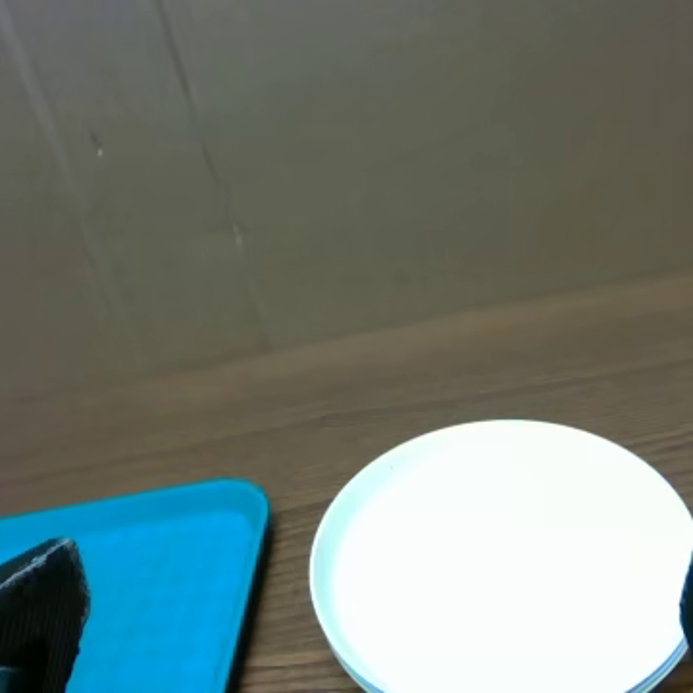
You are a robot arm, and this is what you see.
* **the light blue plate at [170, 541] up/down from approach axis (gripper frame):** 214 mm down
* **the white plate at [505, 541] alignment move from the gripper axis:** 65 mm right, then 164 mm down
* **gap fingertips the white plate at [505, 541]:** 258 mm
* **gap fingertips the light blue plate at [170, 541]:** 352 mm
